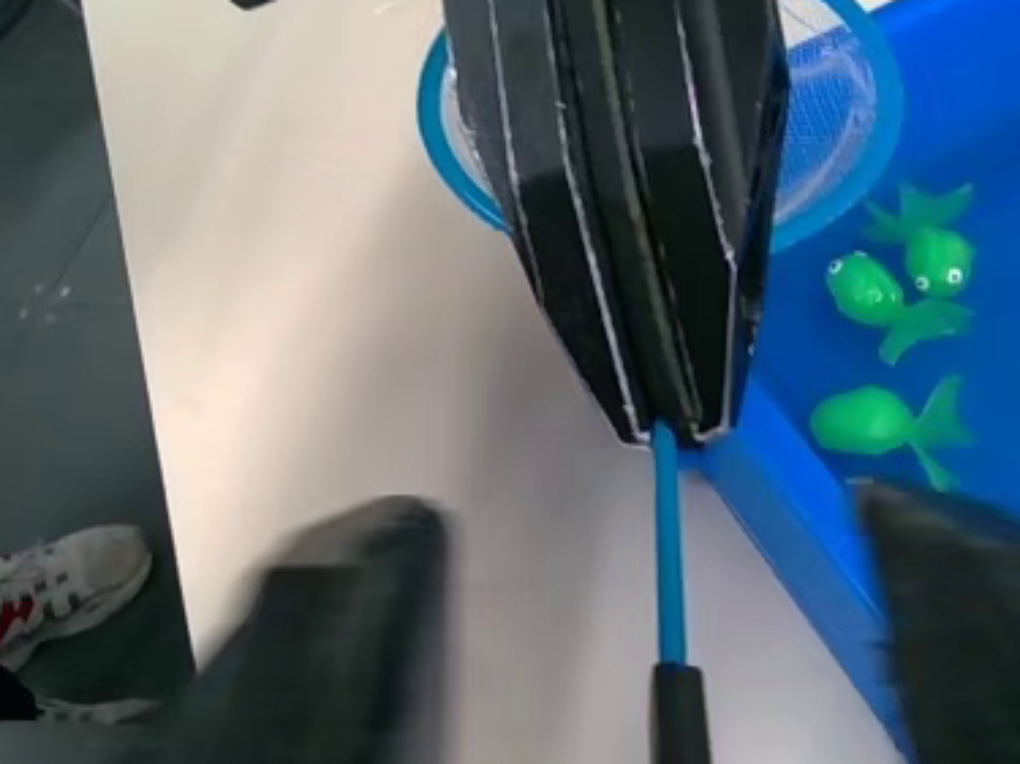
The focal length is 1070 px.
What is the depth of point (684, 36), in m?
0.102
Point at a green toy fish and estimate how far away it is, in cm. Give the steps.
Location: (866, 292)
Edges: (827, 281), (932, 338)
Apparent size = sqrt((932 - 827)^2 + (338 - 281)^2) = 119 px
Physical size: about 3.1 cm
Distance = focal length * physical size / apparent size = 1070 * 3.1 / 119 = 27.9 cm
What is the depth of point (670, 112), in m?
0.101
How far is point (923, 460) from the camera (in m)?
0.258
